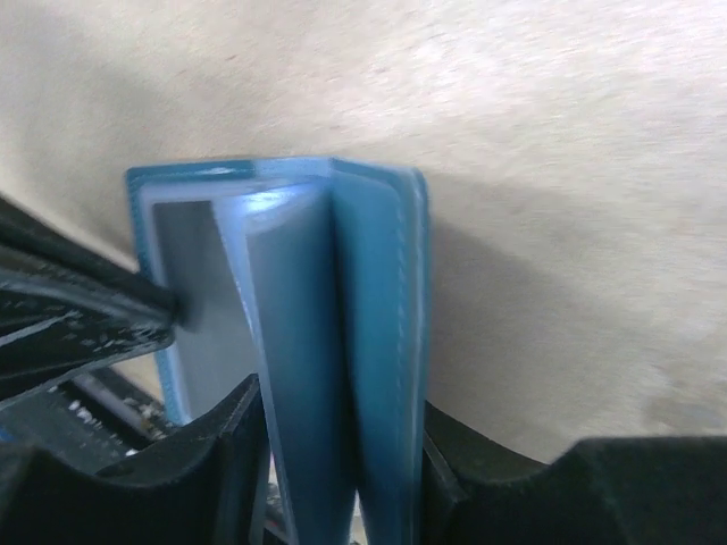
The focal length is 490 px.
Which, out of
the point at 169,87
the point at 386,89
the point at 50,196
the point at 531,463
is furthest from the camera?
the point at 50,196

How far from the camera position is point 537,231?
12.4 centimetres

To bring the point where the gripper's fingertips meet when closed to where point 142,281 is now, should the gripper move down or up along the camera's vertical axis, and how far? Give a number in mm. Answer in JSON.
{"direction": "up", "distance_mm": 35}

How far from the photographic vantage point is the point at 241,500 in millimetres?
94

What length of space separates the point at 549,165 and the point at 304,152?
67 mm

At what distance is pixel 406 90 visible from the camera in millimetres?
128

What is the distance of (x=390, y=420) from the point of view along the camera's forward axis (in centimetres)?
9.1

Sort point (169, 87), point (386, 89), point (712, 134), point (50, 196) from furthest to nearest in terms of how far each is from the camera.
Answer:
1. point (50, 196)
2. point (169, 87)
3. point (386, 89)
4. point (712, 134)

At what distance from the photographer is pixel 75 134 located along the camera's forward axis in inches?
7.24

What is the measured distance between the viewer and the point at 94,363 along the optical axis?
15.0 centimetres

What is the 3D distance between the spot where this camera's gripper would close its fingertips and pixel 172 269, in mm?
73

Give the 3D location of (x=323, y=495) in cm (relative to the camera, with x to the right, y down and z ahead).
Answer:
(-0.9, 5.0, 10.9)

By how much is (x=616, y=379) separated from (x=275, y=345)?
87 mm

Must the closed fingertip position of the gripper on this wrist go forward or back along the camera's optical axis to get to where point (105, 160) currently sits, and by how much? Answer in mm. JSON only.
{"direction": "forward", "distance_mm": 36}

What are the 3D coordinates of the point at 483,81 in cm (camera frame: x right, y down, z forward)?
(2.9, -4.6, 12.0)

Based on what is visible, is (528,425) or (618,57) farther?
(528,425)

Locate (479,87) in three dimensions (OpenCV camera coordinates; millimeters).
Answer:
(28, -45, 121)

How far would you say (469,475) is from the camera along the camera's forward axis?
0.224 feet

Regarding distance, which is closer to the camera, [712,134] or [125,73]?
[712,134]

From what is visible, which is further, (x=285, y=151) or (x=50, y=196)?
(x=50, y=196)

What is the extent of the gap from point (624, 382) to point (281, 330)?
0.088 m

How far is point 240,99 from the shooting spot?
0.490ft

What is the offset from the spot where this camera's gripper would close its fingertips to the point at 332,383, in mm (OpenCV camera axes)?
(5, -14, -42)

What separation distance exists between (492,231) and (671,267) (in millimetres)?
40

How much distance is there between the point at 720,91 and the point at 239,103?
121 mm

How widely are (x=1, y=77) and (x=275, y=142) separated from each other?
138 millimetres

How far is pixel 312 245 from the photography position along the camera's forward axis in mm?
94
